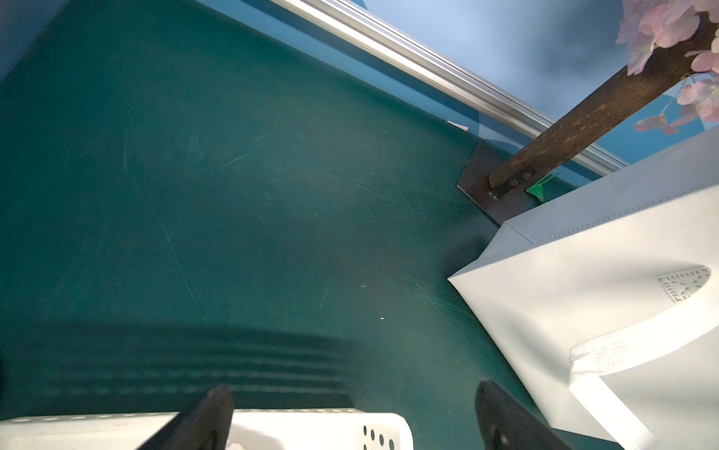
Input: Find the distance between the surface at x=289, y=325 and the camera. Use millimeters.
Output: 262 millimeters
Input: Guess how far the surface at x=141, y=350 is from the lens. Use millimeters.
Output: 214 millimeters
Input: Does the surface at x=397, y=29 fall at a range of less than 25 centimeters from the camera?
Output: No
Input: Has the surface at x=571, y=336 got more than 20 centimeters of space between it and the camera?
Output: Yes
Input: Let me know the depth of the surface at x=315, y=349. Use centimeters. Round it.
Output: 26 centimeters
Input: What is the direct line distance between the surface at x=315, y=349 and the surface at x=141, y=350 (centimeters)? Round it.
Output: 15 centimeters
